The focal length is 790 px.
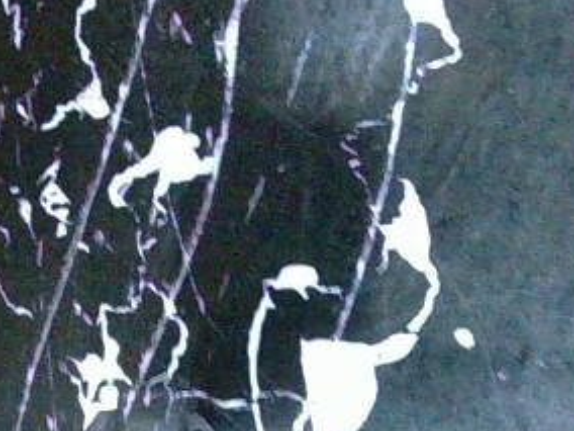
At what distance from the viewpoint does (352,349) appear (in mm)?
136

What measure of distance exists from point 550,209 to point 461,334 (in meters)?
0.02

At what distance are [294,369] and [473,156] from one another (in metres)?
0.05

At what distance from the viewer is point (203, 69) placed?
13.4cm

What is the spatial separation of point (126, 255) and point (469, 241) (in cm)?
6.0

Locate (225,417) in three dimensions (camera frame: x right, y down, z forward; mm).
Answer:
(-11, 38, 146)

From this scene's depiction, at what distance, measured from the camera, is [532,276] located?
0.415 ft

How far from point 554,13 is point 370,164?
0.03 metres

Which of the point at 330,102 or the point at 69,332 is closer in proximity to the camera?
the point at 330,102

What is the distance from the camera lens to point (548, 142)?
0.402 feet

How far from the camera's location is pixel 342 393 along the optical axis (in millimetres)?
138

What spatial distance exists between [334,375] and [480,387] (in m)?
0.02

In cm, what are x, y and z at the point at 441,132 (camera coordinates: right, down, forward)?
(2.3, -1.2, 12.6)

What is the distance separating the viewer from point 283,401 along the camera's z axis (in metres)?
0.14

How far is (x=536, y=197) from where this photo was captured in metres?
0.12

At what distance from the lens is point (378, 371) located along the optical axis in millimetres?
136

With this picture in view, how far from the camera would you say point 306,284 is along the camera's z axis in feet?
0.45

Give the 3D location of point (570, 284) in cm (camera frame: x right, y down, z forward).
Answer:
(4.2, 1.1, 12.5)

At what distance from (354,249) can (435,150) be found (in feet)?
0.07
